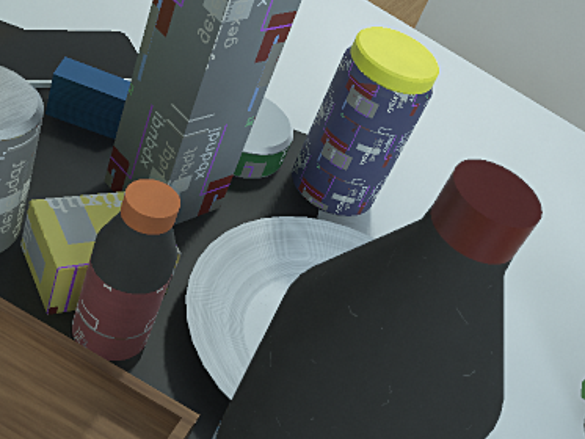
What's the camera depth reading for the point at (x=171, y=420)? Approx. 51.7 centimetres.
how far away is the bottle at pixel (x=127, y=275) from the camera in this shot Approx. 47.9 centimetres.
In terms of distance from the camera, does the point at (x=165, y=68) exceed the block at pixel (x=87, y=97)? No.
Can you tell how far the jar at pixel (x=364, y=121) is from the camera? Approx. 65.3 centimetres.
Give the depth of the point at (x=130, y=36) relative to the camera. Approx. 81.1 centimetres.
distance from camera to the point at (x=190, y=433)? Approx. 52.6 centimetres.
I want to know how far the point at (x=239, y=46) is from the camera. Approx. 54.7 centimetres.
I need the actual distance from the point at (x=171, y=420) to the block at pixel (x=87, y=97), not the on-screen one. Approx. 28.1 centimetres.
